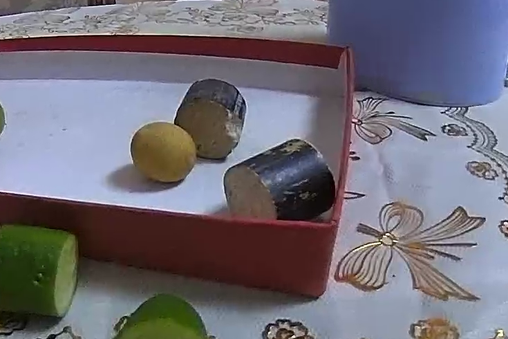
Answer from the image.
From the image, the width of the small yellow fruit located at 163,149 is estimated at 32mm.
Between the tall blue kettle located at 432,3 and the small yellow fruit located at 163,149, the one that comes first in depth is the small yellow fruit.
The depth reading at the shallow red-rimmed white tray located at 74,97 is 349mm.
